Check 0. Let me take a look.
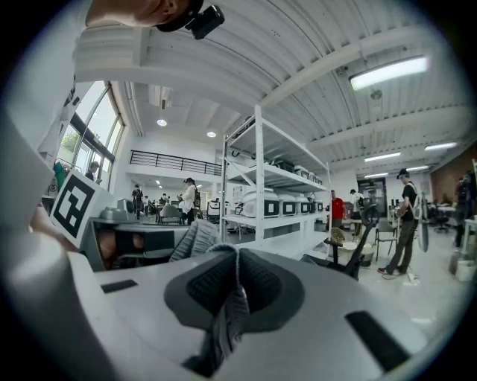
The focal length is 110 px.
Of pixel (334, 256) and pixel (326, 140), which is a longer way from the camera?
Pixel (326, 140) is the farther one.

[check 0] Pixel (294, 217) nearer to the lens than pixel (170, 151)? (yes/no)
yes

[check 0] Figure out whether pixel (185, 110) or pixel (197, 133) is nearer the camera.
Looks like pixel (185, 110).

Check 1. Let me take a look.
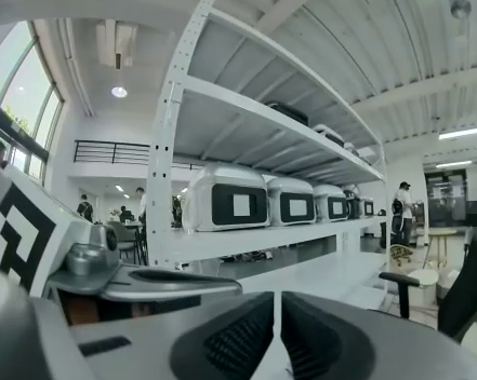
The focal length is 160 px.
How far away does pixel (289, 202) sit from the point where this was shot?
74 cm, roughly.

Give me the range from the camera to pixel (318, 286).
It's 77 cm away.

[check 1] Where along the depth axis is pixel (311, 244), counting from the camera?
Roughly 420 cm.

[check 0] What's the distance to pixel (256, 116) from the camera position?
Somewhere near 82 cm.

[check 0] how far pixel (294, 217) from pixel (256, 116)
Roughly 100 cm in a straight line.

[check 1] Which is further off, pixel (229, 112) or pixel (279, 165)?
Pixel (279, 165) is the more distant one.

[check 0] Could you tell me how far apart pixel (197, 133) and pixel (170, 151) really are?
My estimate is 186 cm.

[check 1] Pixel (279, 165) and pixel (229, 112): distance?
It's about 68 cm.

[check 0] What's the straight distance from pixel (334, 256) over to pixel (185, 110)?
About 641 cm, straight-line.

